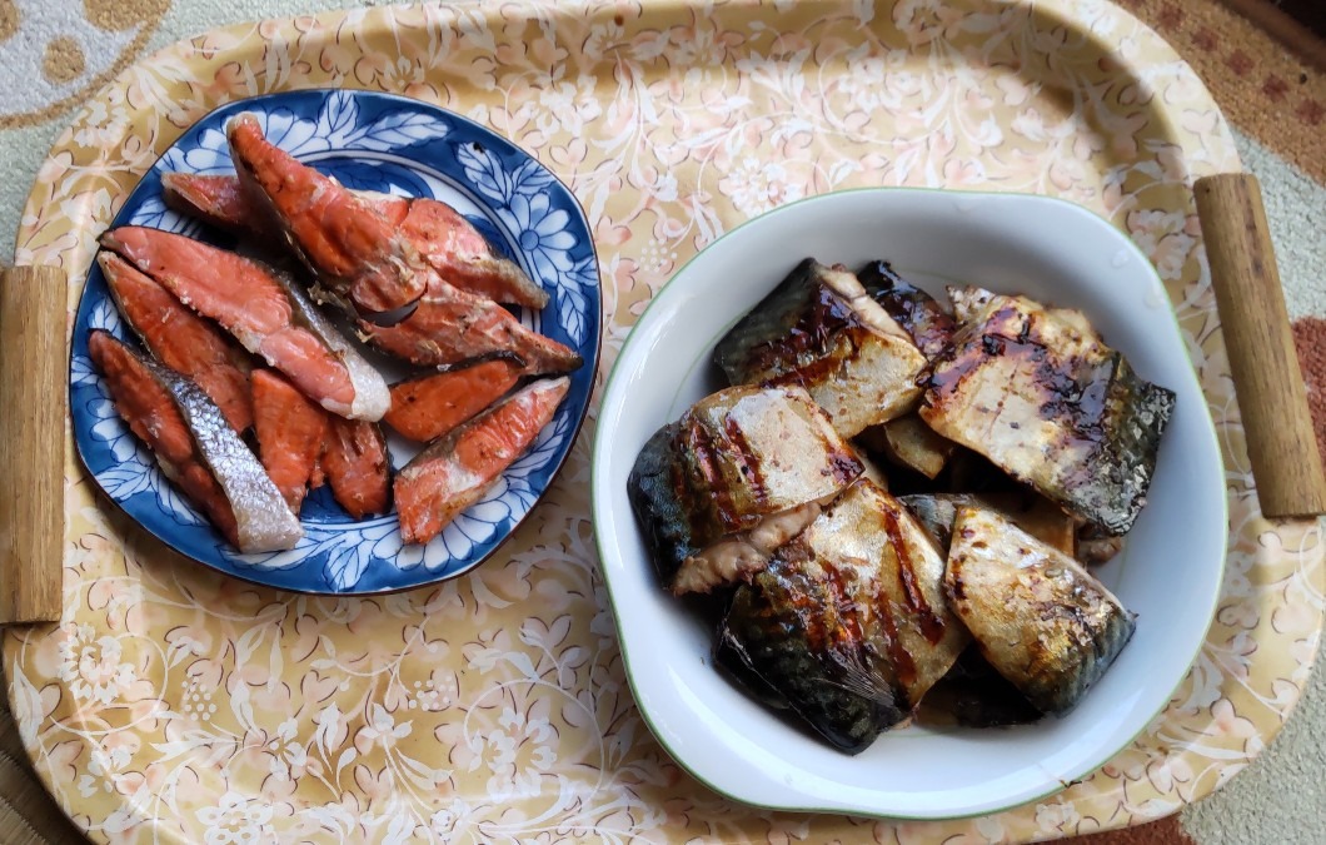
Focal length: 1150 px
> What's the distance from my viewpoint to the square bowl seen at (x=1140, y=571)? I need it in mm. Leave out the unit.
395
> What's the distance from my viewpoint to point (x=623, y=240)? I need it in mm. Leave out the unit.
460
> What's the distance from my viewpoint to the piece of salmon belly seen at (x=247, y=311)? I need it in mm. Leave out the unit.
426
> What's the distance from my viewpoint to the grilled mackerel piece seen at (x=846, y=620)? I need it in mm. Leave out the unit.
366
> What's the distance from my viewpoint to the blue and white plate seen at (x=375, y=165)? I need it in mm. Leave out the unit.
450
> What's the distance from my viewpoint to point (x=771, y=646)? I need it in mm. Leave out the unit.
369
